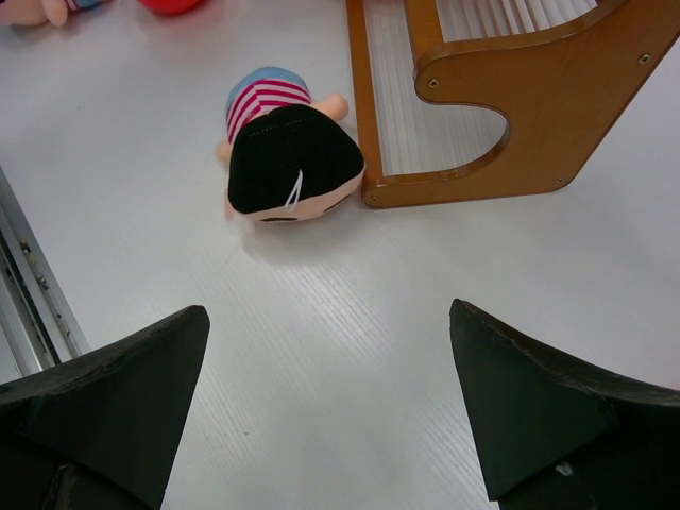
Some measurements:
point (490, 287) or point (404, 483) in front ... point (404, 483)
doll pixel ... (289, 165)
